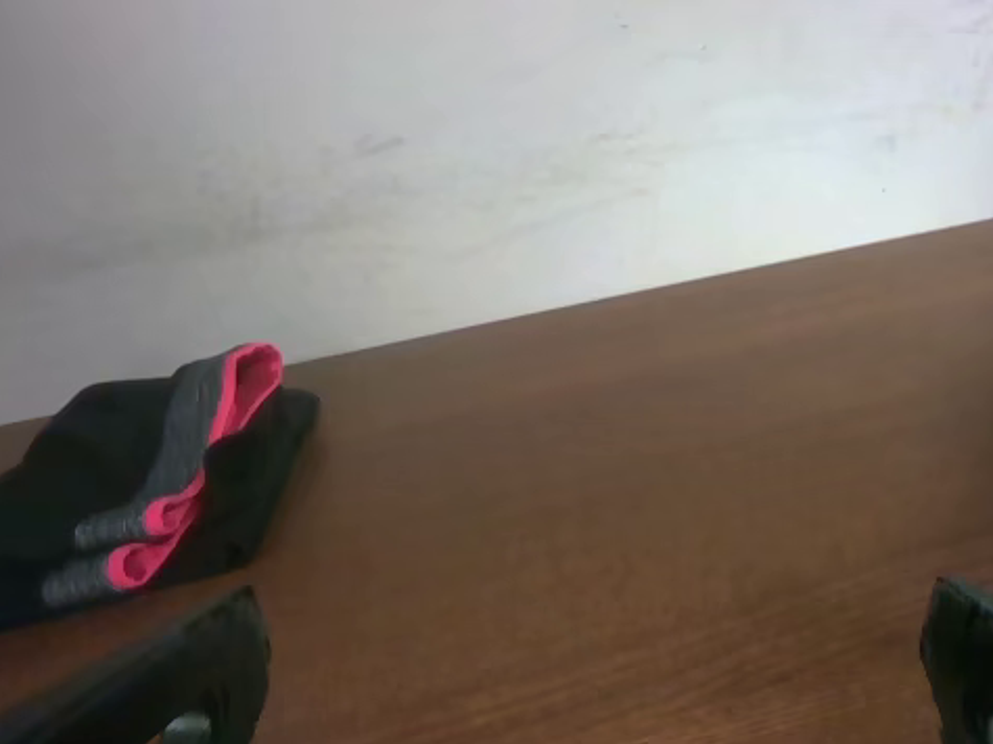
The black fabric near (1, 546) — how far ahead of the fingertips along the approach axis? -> Approx. 0.208 metres.
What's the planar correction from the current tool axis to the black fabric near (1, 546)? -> You'd move 0.316 metres to the left and 0.164 metres down.
